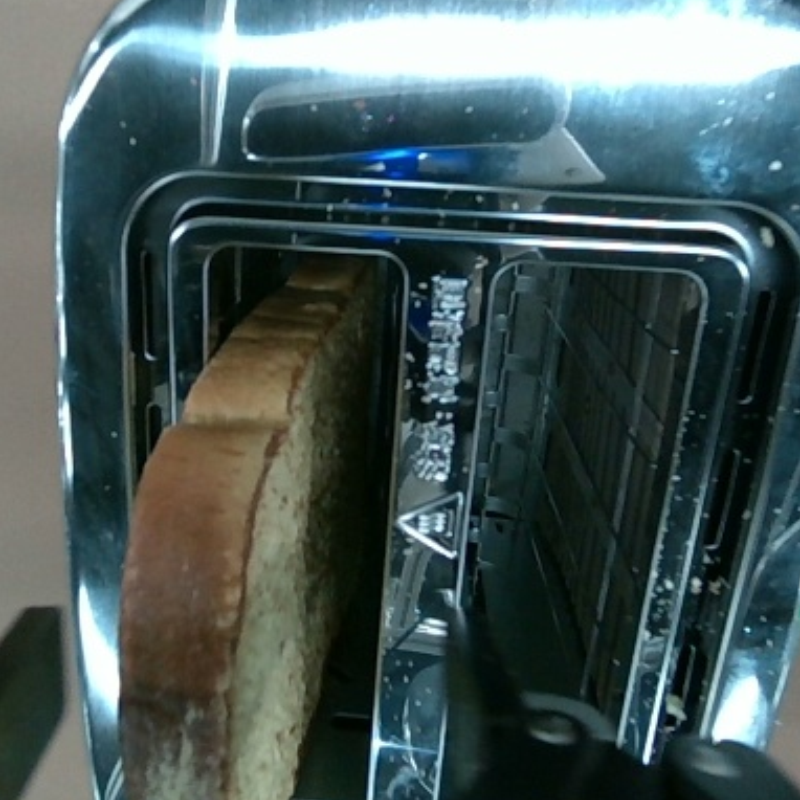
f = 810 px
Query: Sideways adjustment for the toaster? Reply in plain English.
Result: 60 mm right to line up with the toaster.
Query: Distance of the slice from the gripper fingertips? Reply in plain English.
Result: Around 51 mm, I'd say.
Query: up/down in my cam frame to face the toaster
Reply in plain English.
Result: Up, in the camera frame.
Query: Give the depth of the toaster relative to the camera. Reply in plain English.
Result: 132 mm, roughly.
